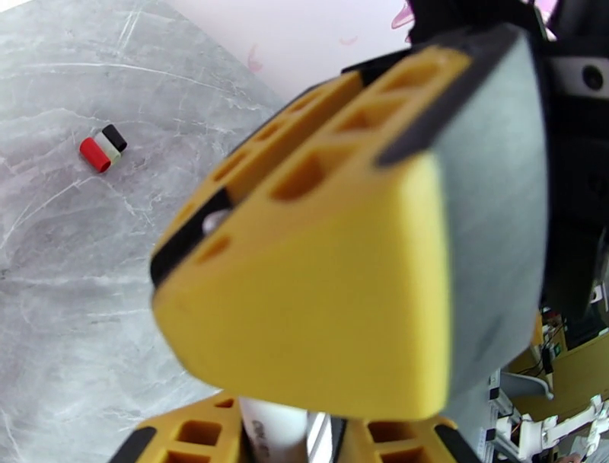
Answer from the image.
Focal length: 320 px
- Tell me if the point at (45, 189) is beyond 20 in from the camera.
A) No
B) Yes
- A)
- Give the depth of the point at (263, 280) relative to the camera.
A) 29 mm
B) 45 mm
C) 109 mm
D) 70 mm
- A)
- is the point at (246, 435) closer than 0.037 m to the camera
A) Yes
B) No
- B)
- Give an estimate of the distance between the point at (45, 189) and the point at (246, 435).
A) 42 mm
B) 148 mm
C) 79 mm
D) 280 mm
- D)
